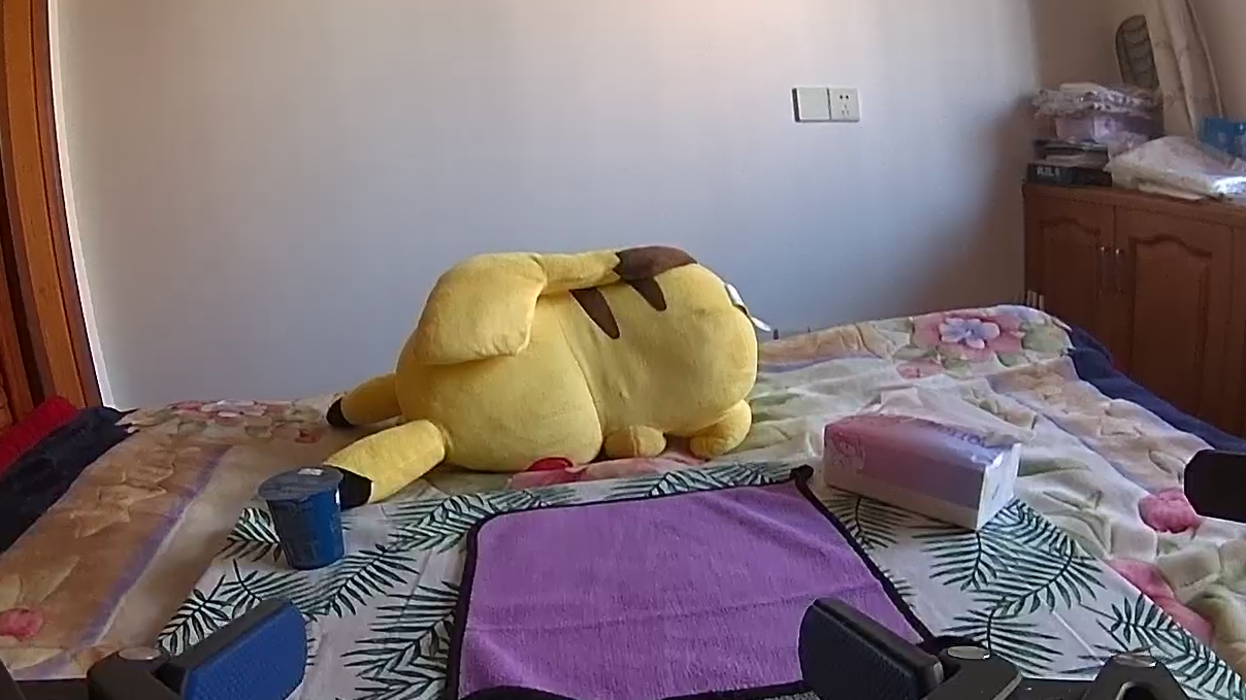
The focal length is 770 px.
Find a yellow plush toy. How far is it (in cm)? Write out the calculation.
Location: (583, 364)
Edges: (529, 253), (556, 466)
Size in pixels = √((556 − 529)² + (466 − 253)²) = 215 px
Real size ≈ 22.1 cm
Distance = focal length × real size ÷ size in pixels = 770 × 22.1 ÷ 215 = 79.1 cm
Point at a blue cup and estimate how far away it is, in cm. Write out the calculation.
Location: (306, 519)
Edges: (299, 469), (305, 570)
Size in pixels = √((305 − 299)² + (570 − 469)²) = 101 px
Real size ≈ 8.0 cm
Distance = focal length × real size ÷ size in pixels = 770 × 8.0 ÷ 101 = 61.0 cm
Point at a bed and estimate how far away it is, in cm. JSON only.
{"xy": [1016, 374], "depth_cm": 90.5}
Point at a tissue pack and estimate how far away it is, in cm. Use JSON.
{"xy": [923, 467], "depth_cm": 55.2}
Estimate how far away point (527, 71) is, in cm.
161.2
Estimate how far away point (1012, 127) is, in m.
1.65
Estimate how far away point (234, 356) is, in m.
1.80
